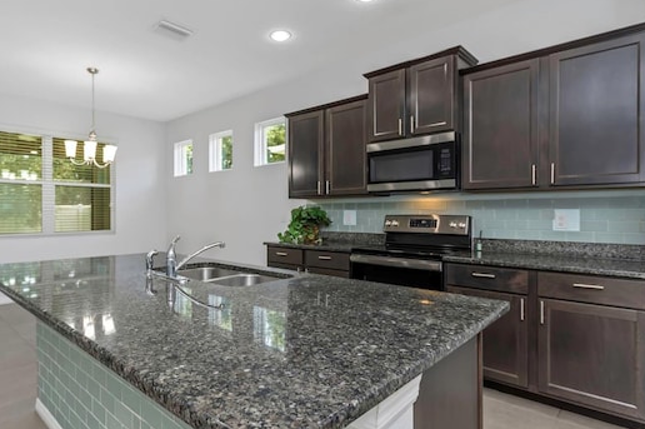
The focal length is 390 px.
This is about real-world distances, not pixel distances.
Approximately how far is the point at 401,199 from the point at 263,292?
2397mm

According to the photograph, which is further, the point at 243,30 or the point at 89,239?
the point at 89,239

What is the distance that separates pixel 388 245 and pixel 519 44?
186 cm

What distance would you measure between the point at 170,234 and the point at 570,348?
588cm

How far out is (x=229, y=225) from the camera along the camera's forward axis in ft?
17.8

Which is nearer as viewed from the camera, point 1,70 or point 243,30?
point 243,30

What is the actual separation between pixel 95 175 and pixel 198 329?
5.89 metres

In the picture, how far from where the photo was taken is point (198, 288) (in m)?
1.53

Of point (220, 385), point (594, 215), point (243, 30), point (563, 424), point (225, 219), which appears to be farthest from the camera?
point (225, 219)

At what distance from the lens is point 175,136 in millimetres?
6415

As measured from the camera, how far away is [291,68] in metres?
4.29

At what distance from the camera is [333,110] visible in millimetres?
3720

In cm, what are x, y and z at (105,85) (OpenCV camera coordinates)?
(-265, -157, 465)

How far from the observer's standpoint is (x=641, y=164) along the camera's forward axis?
227 cm

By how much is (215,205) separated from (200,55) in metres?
2.32

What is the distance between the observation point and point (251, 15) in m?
3.14

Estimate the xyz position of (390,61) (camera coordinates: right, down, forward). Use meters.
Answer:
(0.63, -1.44, 3.76)

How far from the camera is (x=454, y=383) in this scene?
1.21 metres

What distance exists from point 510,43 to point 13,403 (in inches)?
168

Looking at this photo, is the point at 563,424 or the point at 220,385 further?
the point at 563,424

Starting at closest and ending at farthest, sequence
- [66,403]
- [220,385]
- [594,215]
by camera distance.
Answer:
[220,385] → [66,403] → [594,215]

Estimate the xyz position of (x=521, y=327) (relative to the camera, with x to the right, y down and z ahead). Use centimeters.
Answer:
(121, 69, 247)

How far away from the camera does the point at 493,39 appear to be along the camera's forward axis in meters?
3.20
